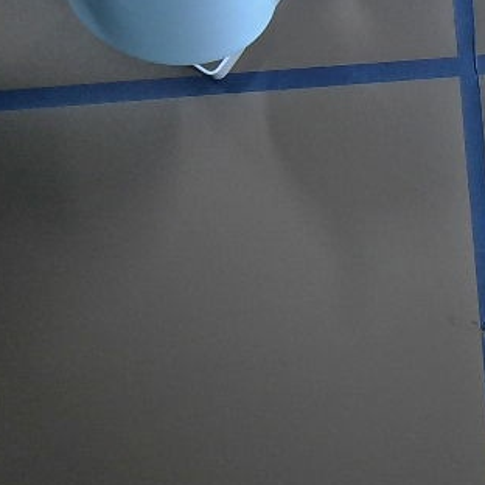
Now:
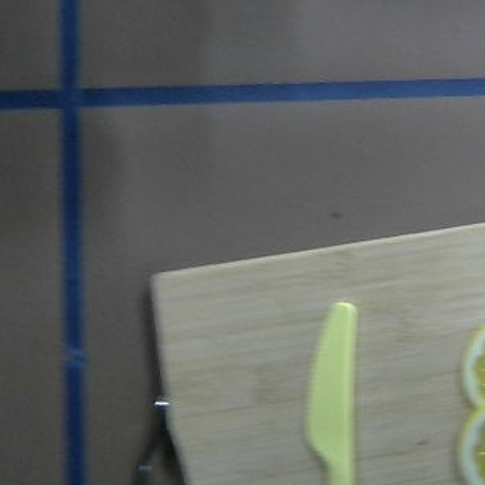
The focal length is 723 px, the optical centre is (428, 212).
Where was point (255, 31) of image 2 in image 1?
out of view
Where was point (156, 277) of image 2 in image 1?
out of view
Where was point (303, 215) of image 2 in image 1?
out of view
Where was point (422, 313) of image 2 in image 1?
out of view
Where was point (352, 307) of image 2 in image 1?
out of view
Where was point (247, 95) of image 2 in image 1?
out of view
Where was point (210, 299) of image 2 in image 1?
out of view
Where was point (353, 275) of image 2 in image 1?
out of view
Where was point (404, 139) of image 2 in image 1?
out of view
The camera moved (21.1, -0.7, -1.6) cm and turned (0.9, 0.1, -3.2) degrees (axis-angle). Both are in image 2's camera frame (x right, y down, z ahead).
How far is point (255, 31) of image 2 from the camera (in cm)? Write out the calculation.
In image 1: out of view, so can't triangulate
Depth by eye ≈ 38.7 cm
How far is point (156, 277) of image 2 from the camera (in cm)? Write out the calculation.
In image 1: out of view, so can't triangulate
Depth by eye ≈ 36.8 cm
